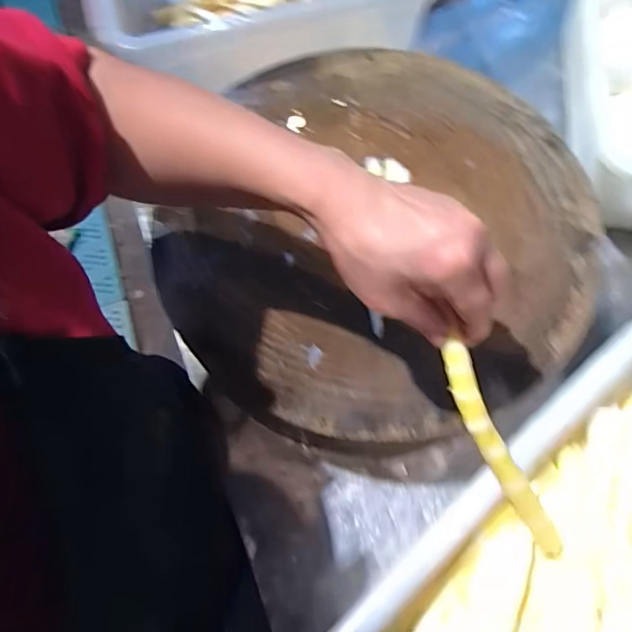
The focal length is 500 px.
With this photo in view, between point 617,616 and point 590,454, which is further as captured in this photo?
point 590,454

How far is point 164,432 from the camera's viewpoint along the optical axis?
31.2cm

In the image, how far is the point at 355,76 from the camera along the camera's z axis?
1.703 ft

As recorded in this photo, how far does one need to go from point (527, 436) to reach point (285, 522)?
230mm

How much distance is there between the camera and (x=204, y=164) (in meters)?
0.29

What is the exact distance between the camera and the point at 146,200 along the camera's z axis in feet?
1.11

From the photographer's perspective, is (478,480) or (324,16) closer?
(478,480)

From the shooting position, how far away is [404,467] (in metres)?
0.48

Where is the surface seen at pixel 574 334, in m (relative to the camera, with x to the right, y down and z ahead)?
(0.217, 0.016, 0.418)

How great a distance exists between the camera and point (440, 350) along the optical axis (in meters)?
0.31

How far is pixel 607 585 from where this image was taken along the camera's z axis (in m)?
0.36

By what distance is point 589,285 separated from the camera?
17.04 inches

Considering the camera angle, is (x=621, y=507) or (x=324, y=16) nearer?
(x=621, y=507)

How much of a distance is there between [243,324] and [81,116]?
208mm

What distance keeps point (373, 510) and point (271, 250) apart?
0.859 feet

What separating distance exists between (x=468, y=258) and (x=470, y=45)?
2.096 ft

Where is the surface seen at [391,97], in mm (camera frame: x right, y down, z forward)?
(78, -226, 514)

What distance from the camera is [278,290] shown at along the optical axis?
0.44 metres

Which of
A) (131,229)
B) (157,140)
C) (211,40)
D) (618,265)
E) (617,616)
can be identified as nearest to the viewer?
(157,140)

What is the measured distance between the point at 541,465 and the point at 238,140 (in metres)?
0.32

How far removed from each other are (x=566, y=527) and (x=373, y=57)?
484mm

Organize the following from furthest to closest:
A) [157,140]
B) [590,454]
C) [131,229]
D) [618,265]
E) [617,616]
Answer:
[131,229] → [618,265] → [590,454] → [617,616] → [157,140]

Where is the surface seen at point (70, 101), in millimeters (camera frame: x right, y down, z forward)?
(-130, -114, 262)
